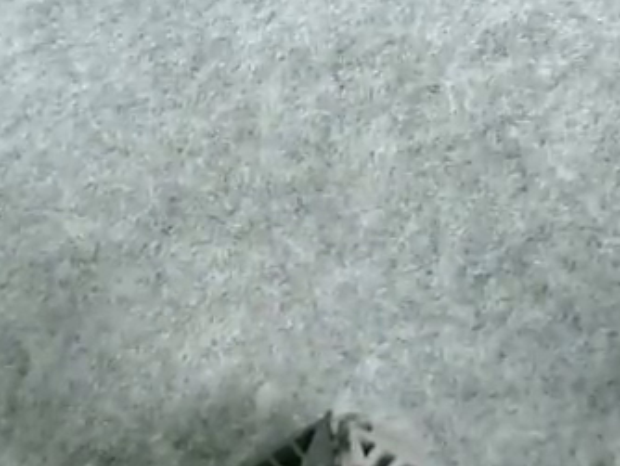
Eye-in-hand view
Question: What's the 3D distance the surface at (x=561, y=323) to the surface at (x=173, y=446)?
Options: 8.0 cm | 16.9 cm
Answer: 8.0 cm

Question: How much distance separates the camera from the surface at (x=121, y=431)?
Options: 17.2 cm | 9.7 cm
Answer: 17.2 cm

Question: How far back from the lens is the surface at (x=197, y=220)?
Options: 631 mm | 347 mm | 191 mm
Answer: 191 mm

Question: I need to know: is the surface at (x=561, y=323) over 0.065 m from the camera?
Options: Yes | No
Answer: Yes

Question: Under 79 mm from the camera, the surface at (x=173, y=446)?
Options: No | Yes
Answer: No

